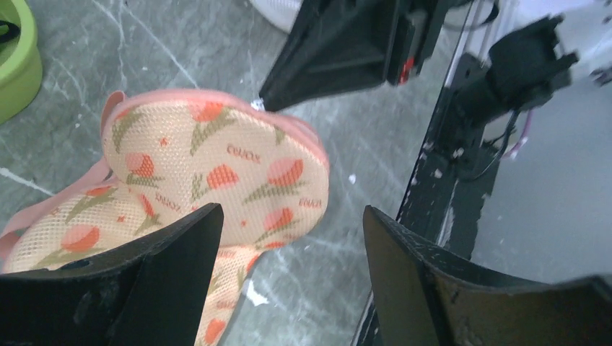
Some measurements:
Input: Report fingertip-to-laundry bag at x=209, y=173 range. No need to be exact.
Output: 0.09m, roughly.
